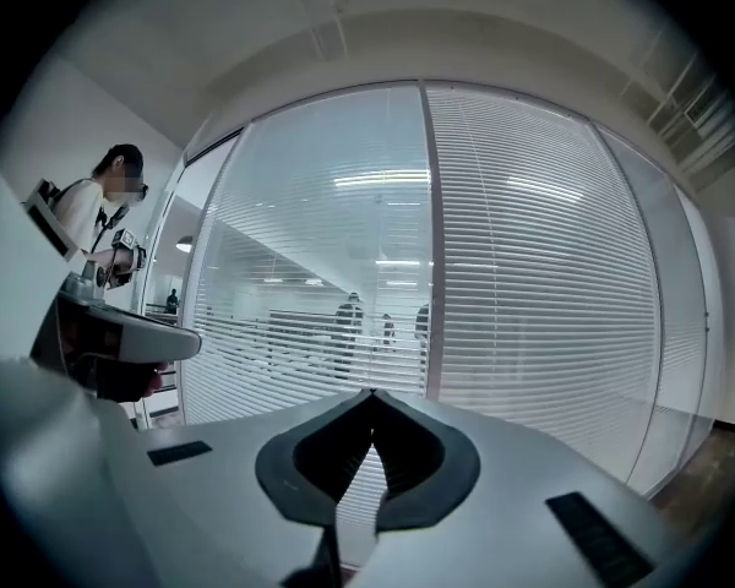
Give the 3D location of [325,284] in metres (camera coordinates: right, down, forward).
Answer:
(-0.124, -0.027, 0.536)

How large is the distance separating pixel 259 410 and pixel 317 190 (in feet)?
2.584

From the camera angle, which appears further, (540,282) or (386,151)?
(386,151)

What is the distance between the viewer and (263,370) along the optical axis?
1.735 ft

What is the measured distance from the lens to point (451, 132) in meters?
0.545

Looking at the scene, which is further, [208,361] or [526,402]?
[208,361]

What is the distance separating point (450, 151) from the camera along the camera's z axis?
0.530 m

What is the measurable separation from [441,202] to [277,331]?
63.7 cm

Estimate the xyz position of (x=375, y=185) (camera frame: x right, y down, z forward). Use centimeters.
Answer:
(2.5, -35.8, 56.1)

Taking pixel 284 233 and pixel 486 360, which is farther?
pixel 284 233

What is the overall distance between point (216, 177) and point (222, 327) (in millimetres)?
851

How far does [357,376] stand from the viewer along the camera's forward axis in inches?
18.63

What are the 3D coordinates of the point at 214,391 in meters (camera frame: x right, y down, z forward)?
(-0.602, 0.381, 0.557)

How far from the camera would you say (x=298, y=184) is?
2.055 ft

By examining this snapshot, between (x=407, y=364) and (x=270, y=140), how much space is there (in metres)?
1.188

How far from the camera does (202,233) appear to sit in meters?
0.711

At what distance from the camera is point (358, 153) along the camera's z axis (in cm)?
60.1

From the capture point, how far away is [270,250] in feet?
1.961

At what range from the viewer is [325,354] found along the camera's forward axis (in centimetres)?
50.0

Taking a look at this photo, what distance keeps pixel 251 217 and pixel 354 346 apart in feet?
2.106

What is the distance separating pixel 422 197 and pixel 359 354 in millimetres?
498
